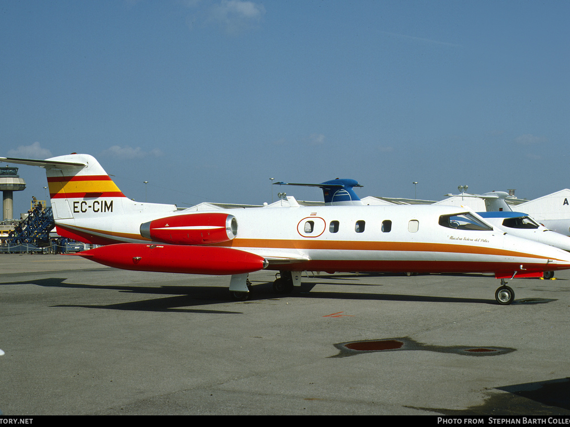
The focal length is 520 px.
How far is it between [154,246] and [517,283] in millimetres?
13039

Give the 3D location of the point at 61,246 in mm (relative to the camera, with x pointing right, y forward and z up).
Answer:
(-25611, 59298, -3795)

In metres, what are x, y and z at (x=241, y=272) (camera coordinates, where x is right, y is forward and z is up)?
(-1.09, 12.96, -1.48)

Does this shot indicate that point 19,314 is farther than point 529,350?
Yes

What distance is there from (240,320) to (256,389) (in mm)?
5227

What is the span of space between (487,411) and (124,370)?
178 inches

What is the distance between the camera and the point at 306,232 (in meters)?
15.0

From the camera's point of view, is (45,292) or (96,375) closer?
(96,375)

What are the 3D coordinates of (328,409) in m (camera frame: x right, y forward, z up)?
(0.43, 5.21, -1.97)

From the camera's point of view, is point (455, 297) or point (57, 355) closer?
point (57, 355)

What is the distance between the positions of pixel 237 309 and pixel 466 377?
7199 millimetres

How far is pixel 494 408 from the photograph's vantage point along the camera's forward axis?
517 centimetres

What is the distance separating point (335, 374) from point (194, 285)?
13.1 meters

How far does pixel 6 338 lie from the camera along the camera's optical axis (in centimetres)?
924

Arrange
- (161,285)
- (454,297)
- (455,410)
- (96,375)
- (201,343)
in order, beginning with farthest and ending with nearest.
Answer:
(161,285), (454,297), (201,343), (96,375), (455,410)

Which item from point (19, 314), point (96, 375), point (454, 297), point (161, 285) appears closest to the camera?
point (96, 375)

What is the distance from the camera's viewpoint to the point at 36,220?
64.6 metres

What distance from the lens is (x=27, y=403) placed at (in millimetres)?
5531

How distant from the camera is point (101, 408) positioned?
5.33 m

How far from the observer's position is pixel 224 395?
576cm

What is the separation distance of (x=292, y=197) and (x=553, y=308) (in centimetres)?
869

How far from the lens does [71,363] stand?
7366 mm

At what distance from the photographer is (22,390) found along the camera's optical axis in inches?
237
